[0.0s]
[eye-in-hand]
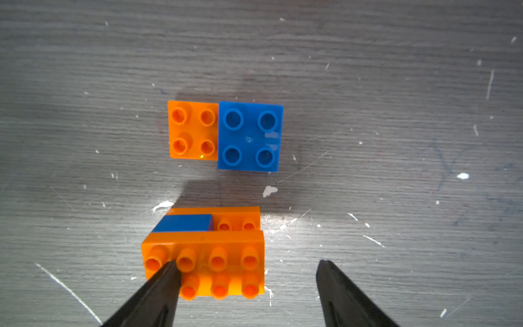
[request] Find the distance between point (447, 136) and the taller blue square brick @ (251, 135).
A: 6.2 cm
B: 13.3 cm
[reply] B: 13.3 cm
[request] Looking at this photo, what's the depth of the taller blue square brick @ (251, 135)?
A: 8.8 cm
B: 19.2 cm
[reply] A: 8.8 cm
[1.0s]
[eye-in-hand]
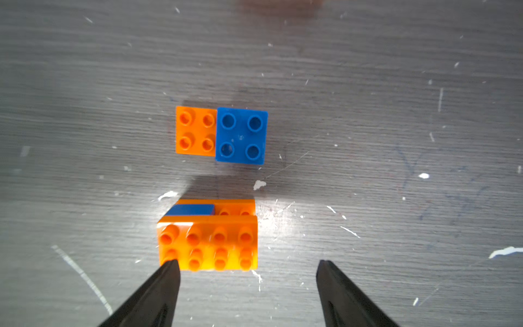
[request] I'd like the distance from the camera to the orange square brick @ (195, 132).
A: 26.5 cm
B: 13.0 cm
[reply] B: 13.0 cm
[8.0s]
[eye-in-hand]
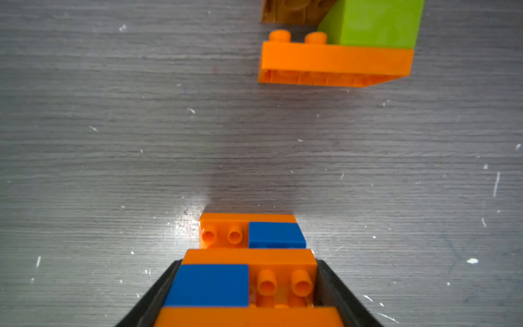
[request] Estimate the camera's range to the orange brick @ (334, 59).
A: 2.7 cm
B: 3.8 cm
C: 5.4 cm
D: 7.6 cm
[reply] D: 7.6 cm
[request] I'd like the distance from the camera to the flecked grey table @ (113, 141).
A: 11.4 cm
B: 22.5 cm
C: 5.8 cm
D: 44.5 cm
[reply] A: 11.4 cm
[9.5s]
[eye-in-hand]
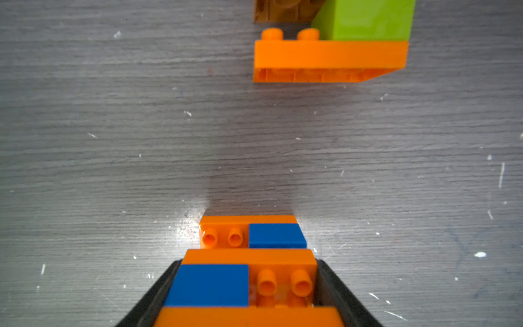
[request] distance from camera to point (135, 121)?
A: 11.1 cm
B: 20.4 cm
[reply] A: 11.1 cm
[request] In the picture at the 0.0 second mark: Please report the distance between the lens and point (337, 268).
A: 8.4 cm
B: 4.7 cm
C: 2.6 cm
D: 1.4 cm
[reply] A: 8.4 cm
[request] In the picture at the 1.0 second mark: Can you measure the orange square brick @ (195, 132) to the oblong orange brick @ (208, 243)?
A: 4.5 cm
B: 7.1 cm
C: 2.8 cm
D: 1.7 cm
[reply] B: 7.1 cm
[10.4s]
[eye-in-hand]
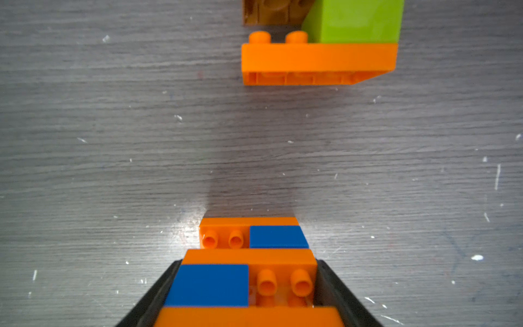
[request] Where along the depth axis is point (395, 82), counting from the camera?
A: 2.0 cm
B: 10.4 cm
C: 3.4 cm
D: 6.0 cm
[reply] B: 10.4 cm
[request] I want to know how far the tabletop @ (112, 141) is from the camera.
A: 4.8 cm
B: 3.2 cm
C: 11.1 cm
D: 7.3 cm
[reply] C: 11.1 cm
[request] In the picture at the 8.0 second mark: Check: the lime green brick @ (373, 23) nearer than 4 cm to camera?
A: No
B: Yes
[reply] A: No
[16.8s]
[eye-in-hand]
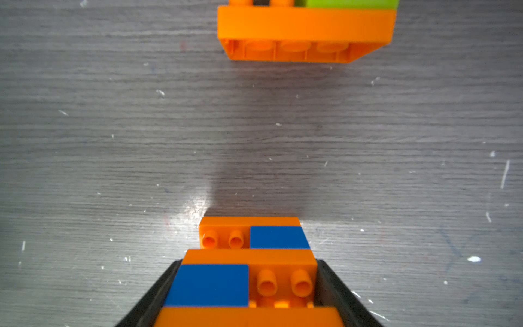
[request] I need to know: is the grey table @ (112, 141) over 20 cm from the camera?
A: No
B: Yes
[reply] A: No
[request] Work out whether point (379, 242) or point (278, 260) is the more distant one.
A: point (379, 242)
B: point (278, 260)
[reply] A: point (379, 242)
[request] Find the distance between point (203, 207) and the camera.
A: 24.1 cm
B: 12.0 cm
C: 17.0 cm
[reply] B: 12.0 cm
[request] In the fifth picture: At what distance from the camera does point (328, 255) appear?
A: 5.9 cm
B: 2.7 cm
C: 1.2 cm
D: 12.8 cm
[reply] D: 12.8 cm
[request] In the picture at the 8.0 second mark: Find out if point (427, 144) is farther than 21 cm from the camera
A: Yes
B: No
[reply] B: No
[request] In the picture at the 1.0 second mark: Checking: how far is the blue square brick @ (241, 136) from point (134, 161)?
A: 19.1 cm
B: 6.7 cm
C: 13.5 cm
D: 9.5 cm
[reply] D: 9.5 cm
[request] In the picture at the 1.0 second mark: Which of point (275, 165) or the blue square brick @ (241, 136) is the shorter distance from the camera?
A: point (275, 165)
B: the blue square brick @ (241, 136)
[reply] B: the blue square brick @ (241, 136)
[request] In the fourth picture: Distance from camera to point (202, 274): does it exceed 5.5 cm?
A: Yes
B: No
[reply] A: Yes
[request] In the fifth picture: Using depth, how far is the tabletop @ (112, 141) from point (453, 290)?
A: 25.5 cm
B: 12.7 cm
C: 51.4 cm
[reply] A: 25.5 cm
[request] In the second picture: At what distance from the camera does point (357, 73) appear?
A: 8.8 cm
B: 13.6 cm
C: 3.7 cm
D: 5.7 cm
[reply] B: 13.6 cm
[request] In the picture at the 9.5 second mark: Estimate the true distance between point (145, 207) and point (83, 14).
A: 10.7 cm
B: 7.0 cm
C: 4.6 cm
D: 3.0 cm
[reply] A: 10.7 cm
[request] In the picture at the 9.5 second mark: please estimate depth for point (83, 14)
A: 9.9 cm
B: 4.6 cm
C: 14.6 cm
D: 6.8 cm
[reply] A: 9.9 cm
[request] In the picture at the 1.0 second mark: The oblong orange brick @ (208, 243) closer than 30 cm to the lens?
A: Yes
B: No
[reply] A: Yes
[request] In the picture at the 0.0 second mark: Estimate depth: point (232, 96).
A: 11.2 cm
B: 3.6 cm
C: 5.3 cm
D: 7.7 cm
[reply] A: 11.2 cm
